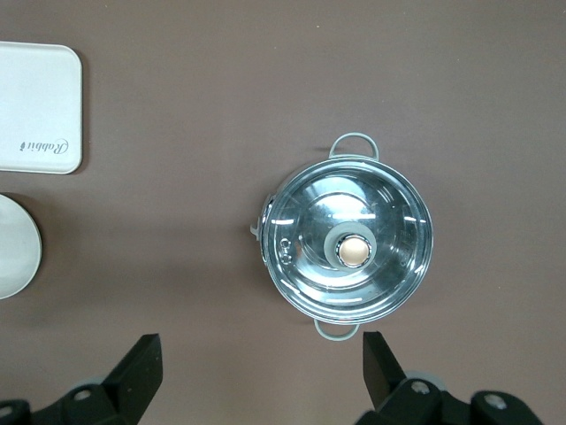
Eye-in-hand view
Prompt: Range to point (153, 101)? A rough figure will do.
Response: 60 cm.

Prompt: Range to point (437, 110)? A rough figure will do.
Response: 59 cm.

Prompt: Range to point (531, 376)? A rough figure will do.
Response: 64 cm.

